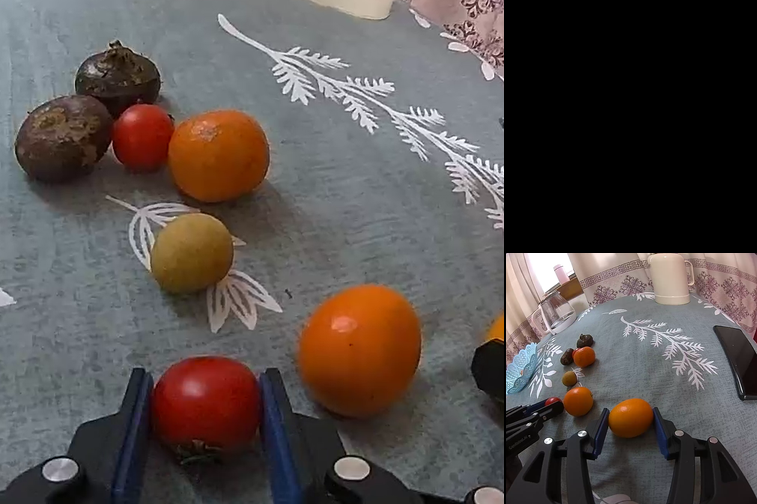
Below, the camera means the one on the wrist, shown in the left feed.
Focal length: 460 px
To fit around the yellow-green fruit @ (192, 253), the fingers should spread 29 mm.
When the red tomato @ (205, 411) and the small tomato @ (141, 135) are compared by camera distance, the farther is the small tomato.
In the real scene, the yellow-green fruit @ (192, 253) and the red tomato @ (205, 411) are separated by 54 mm, point to point.
